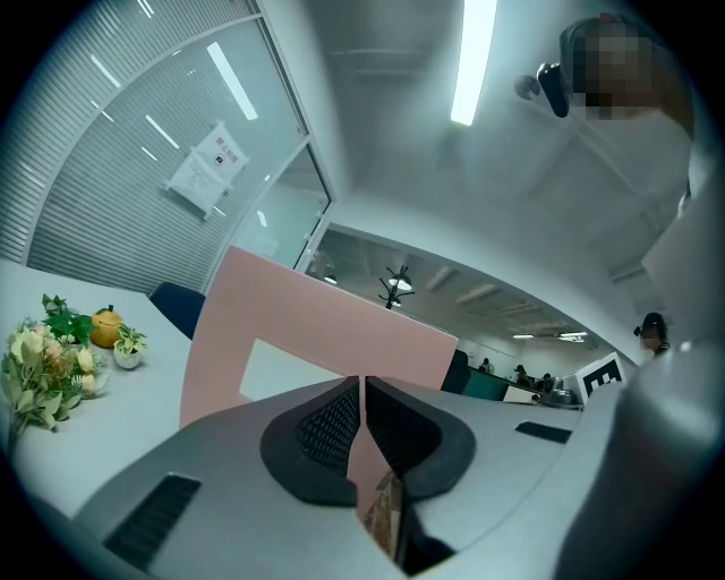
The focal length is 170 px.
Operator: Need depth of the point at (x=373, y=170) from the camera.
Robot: Approx. 94.2 in
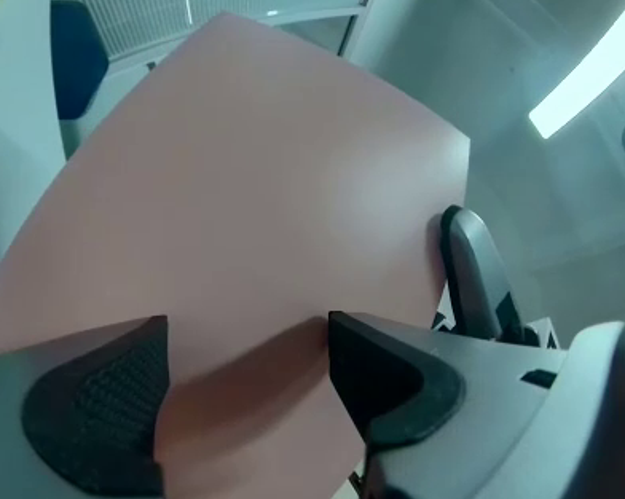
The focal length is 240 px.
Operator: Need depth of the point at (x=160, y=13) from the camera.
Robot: Approx. 22.6 in
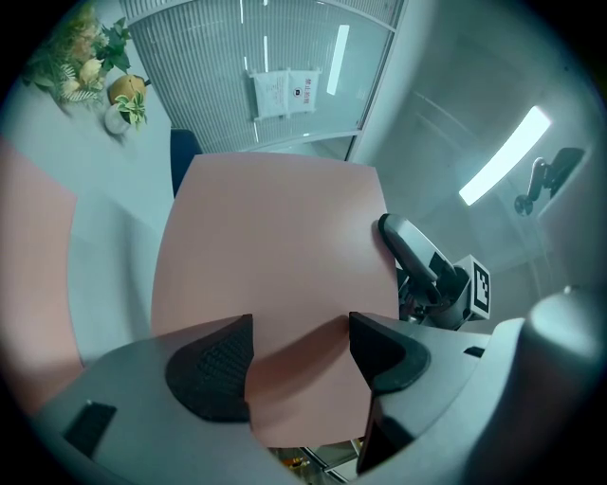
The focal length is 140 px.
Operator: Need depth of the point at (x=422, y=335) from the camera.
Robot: Approx. 1.8 in
